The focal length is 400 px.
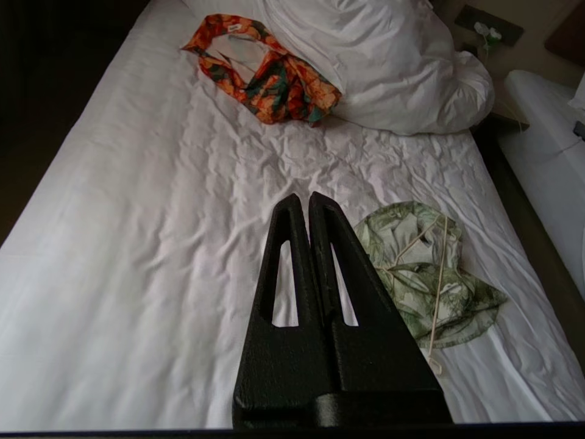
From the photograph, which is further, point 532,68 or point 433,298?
point 532,68

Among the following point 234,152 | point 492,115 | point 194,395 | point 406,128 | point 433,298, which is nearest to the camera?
point 194,395

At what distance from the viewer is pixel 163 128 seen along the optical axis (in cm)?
87.6

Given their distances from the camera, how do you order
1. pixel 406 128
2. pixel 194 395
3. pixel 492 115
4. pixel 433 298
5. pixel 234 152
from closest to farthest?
pixel 194 395
pixel 433 298
pixel 234 152
pixel 406 128
pixel 492 115

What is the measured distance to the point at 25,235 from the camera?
59.9cm

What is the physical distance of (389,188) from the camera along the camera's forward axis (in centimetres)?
104.1

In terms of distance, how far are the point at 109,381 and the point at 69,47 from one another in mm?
1874

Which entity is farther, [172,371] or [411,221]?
[411,221]

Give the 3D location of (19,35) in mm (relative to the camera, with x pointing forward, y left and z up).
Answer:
(1444, 1054, 708)

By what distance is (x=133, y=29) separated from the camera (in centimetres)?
111.1

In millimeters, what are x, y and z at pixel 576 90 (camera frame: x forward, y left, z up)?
(2163, -1507, 685)

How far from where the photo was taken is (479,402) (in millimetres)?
721

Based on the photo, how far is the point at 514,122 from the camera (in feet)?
6.11

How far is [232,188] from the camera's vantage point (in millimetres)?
842

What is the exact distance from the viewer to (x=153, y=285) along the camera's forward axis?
63.5cm

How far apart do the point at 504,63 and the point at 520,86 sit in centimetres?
20.5

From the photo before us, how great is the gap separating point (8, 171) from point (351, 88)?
1.17m

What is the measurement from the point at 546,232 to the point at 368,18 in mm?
1204

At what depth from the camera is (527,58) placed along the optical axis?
211.4 centimetres

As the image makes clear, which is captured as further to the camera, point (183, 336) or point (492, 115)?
point (492, 115)

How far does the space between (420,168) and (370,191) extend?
234mm

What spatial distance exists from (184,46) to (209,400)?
37.11 inches

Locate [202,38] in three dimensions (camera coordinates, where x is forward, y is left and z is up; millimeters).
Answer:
(1095, 256, 510)
